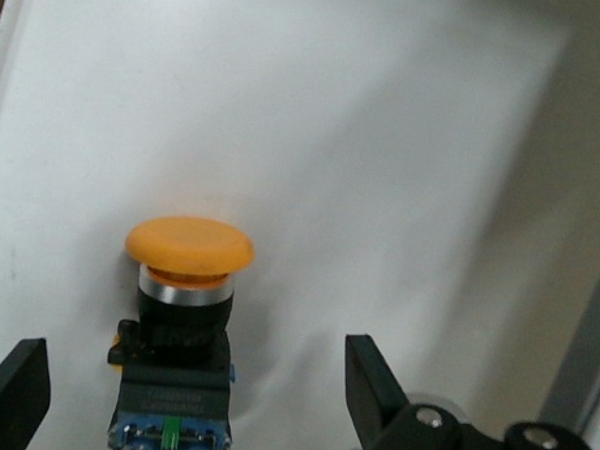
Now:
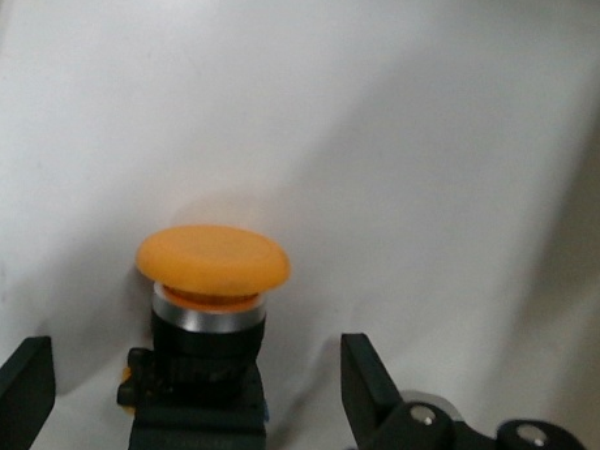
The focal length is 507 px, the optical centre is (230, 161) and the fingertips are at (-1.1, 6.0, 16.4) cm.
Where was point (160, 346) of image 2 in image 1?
[144, 316]
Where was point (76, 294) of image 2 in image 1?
[74, 272]
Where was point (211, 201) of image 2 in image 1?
[191, 196]
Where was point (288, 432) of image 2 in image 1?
[250, 391]
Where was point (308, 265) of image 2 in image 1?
[270, 250]
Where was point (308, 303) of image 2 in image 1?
[269, 282]
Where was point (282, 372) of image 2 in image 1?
[246, 339]
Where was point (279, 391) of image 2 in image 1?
[243, 355]
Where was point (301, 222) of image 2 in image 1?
[266, 215]
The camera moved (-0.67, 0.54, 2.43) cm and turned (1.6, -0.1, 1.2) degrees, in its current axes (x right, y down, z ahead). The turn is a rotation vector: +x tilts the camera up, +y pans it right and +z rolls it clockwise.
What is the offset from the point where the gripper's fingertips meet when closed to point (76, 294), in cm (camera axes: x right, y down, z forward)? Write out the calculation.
Same point in image 1: (74, 272)
Lens distortion: small
With the camera's turn undone = (74, 272) rotated by (-1.6, 0.1, -1.2) degrees = (76, 290)
Disparity in y = 290 - 294 = -4 px, too small to triangulate
Estimated depth ≈ 14.5 cm
Right of the camera = (x - centre x) × depth / focal length = (76 - 230) × 14.5 / 507 = -4.4 cm
Down from the camera = (y - centre y) × depth / focal length = (294 - 161) × 14.5 / 507 = 3.8 cm
From the fingertips = (right, down, depth) - fingertips = (-4.4, 3.8, 14.5) - (-1.1, 6.0, 16.4) = (-3.3, -2.2, -1.9) cm
Between the fingers? no
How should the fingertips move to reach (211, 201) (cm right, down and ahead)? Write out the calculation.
Same point in image 1: (191, 196)
Lens distortion: small
With the camera's turn undone = (191, 196) rotated by (-1.6, 0.1, -1.2) degrees = (193, 211)
Disparity in x = 193 - 211 = -18 px
Pixels from centre = 193 - 230 = -37 px
Depth = (focal length × move right - pixels from centre × move ahead) / disparity = (507 × (-0.67) - (-37) × 2.43) / (-18) = (-339.69 - (-89.91)) / (-18) = -249.78 / (-18) = 13.9 cm
Right of the camera = (x - centre x) × depth / focal length = (211 - 230) × 13.9 / 507 = -0.5 cm
Down from the camera = (y - centre y) × depth / focal length = (201 - 161) × 13.9 / 507 = 1.1 cm
From the fingertips = (right, down, depth) - fingertips = (-0.5, 1.1, 13.9) - (-1.1, 6.0, 16.4) = (0.6, -4.9, -2.5) cm
Between the fingers? no
